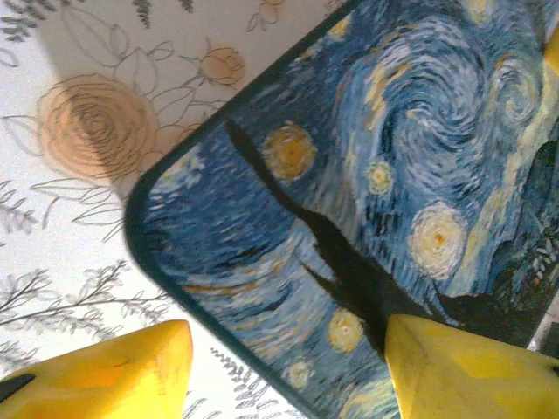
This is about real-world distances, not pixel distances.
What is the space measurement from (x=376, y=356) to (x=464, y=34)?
99 mm

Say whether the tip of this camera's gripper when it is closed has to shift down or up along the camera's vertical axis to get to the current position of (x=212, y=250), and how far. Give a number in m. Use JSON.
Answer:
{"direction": "up", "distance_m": 0.026}

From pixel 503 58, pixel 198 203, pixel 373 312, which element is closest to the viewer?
pixel 198 203

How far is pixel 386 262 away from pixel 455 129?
0.154 ft

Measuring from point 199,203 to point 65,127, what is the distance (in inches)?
3.43

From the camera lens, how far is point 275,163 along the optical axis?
0.08 metres

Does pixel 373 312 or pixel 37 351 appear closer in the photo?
pixel 373 312

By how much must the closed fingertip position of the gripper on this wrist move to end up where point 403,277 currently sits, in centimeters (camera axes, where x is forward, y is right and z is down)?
(0.1, 3.2, -1.6)

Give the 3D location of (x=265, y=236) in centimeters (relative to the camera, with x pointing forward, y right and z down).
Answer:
(7.7, -0.4, 0.6)

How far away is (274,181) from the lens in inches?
3.05

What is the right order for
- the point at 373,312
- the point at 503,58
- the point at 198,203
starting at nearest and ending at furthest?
the point at 198,203
the point at 373,312
the point at 503,58

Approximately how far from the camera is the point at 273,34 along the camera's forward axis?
0.521 ft

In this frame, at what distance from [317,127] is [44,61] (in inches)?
4.20

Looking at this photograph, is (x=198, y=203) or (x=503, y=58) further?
(x=503, y=58)

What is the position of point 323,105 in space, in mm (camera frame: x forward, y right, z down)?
(83, 10, -25)

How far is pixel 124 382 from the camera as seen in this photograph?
0.201ft

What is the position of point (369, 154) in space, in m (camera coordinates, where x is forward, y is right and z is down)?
(0.089, 0.023, -0.015)

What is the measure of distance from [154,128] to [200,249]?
85 mm

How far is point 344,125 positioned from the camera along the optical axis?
8.5cm

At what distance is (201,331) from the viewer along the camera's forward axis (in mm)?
145

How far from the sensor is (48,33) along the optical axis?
121 mm

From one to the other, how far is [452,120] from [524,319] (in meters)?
0.08

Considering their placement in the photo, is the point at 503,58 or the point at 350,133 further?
the point at 503,58

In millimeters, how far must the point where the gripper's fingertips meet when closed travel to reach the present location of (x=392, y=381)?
32

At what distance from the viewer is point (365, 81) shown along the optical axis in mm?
88

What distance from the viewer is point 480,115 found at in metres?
0.11

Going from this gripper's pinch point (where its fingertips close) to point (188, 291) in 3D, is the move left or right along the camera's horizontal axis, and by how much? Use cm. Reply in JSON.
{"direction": "left", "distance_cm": 2.1}
